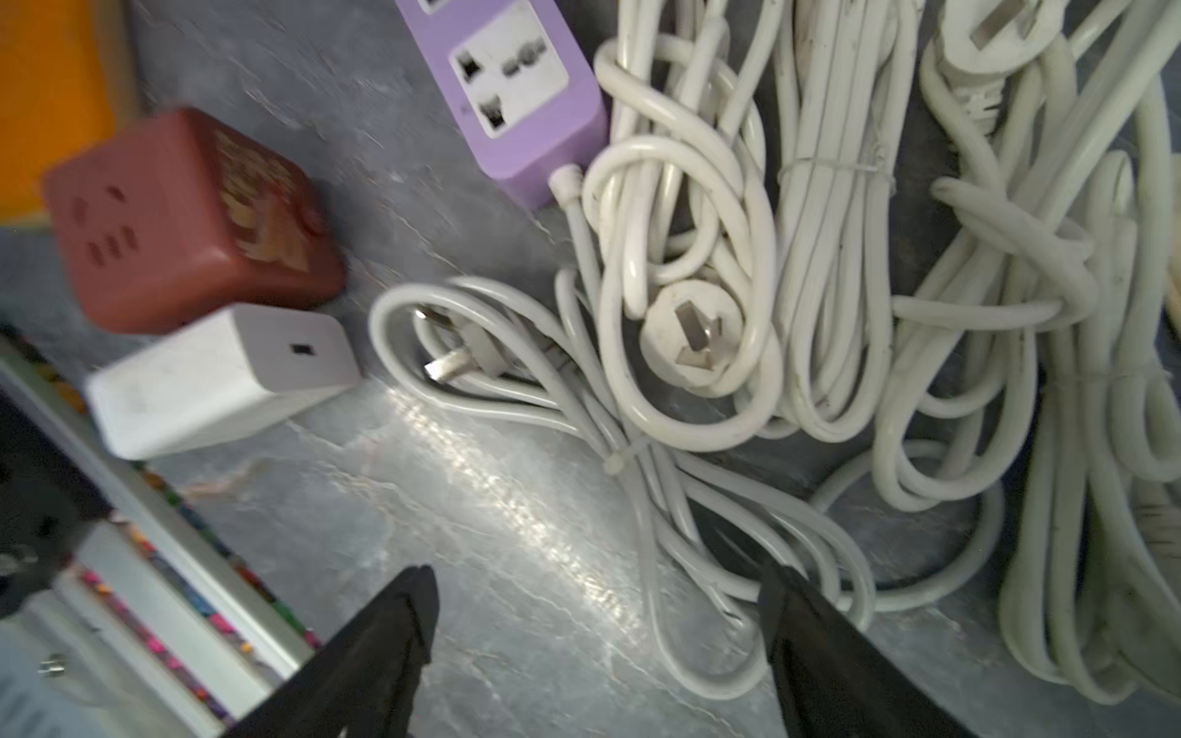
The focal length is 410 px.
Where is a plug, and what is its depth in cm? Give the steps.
Pixel: (514, 78)
Edges: (451, 111), (577, 46)
Apparent size = √((577 − 451)² + (111 − 46)²) = 142 px
True size ≈ 4.7 cm
Depth = focal length × true size ÷ apparent size = 410 × 4.7 ÷ 142 = 13.6 cm
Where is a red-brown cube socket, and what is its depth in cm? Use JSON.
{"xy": [190, 226], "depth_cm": 13.3}
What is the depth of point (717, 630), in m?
0.178
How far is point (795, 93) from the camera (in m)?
0.154
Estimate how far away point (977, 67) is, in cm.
14.2
